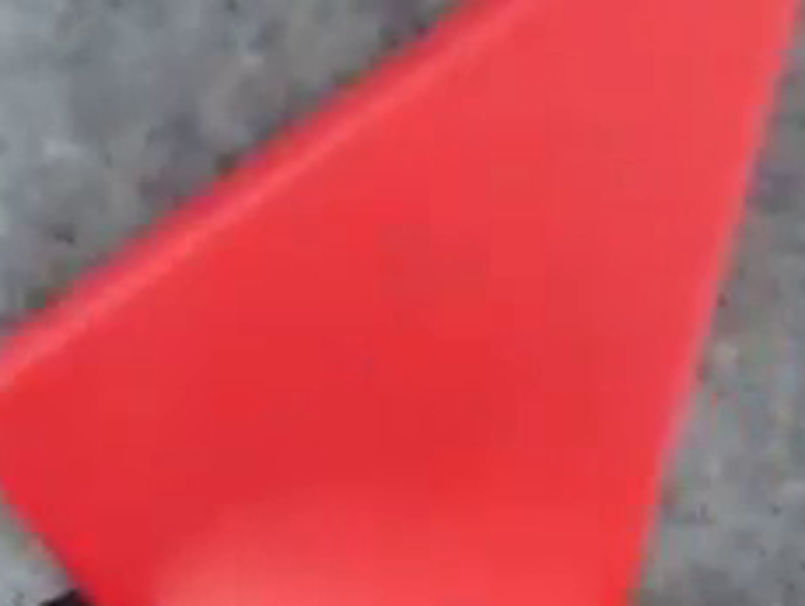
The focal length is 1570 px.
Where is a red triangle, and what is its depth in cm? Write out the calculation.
Pixel: (334, 443)
Edges: (131, 251), (679, 408)
Apparent size = √((679 − 131)² + (408 − 251)²) = 570 px
Physical size ≈ 4.0 cm
Distance = focal length × physical size / apparent size = 1570 × 4.0 / 570 = 11.0 cm
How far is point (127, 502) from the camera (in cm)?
11.4
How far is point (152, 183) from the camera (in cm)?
11.2
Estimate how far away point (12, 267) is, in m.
0.114
